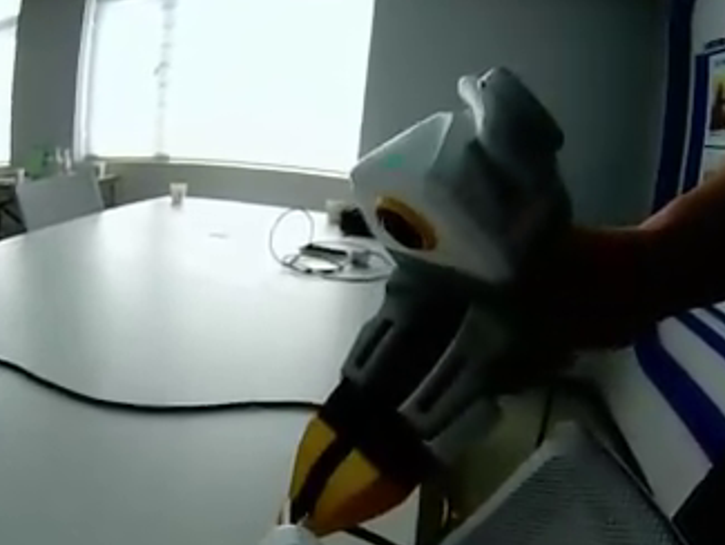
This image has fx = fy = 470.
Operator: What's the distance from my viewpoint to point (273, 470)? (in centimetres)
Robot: I'd say 39.8 cm.
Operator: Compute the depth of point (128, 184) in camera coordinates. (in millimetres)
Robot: It's roughly 2636 mm from the lens.
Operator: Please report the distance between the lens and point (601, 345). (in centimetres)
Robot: 20.4 cm or so.
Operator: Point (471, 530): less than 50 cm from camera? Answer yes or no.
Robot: Yes
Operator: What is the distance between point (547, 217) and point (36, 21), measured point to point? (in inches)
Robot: It's about 145.1 in.
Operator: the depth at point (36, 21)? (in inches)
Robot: That's 95.5 in.
